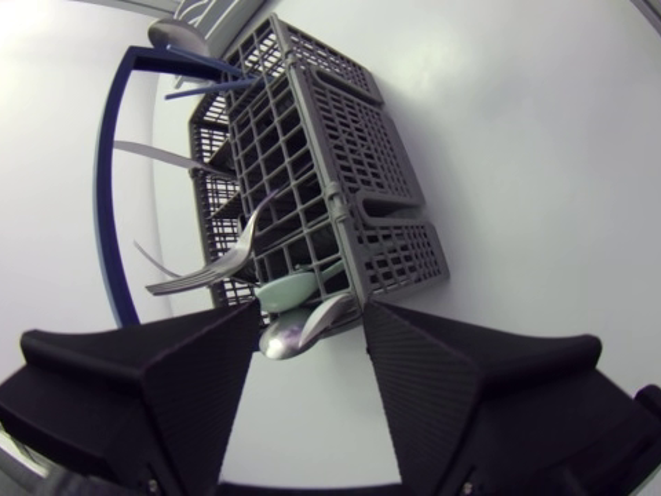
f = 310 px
<question>Which is closer to the camera if you compare point [79, 72] and point [266, 225]?</question>
<answer>point [266, 225]</answer>
<question>I want to know how far point [573, 159] is from the camera. Answer in millimetres. No need to be exact. Number only.</question>
<answer>160</answer>
<question>From where this photo was taken, how far away is point [153, 273]? Answer in millimetres. No need to be exact. Number only.</question>
<answer>657</answer>
